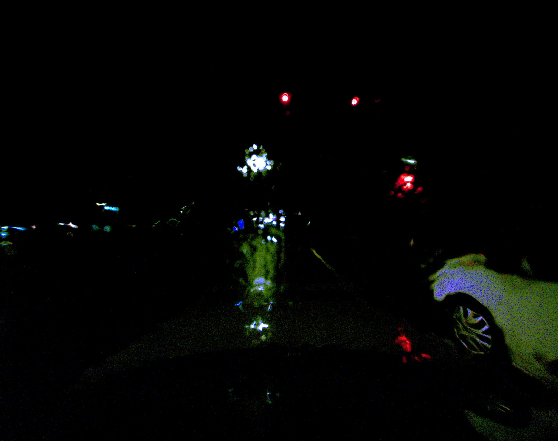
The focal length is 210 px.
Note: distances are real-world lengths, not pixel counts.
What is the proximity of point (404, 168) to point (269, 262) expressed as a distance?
718cm

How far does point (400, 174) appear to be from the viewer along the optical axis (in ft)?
31.2

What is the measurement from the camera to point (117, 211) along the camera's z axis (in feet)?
61.3

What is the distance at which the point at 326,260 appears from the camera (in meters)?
7.78

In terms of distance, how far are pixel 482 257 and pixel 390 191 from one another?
60.5 feet

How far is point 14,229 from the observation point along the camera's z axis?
32.5 meters

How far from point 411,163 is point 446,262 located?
7.59 meters

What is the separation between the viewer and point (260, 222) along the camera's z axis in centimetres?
2848

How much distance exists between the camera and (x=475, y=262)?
7.43 ft

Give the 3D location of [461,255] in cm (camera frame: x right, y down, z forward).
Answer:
(205, 41, 240)

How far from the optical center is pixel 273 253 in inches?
364

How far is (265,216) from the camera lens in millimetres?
28563

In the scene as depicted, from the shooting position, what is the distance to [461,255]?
245 cm

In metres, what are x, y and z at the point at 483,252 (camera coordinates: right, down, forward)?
(2.13, 0.35, 2.22)

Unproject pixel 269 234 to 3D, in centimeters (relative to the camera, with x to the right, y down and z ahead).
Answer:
(-184, 202, 2841)
